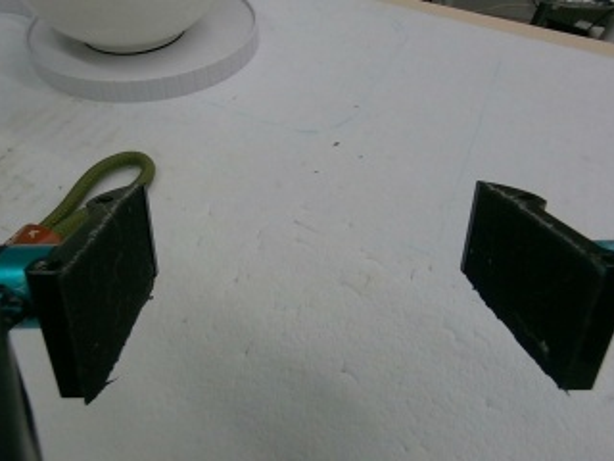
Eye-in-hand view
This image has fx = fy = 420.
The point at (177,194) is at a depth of 0.209 m.
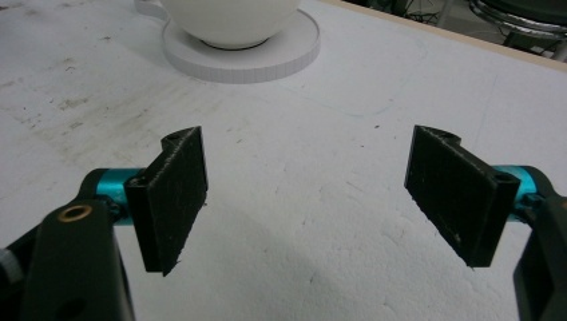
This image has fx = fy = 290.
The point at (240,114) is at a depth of 0.235 m.
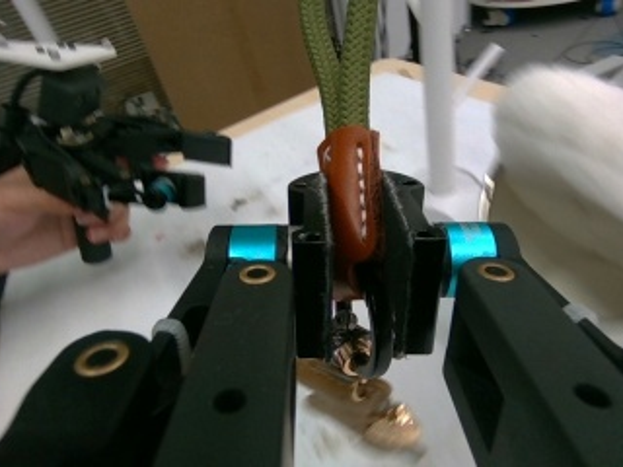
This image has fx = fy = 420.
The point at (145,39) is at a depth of 1.592 m.
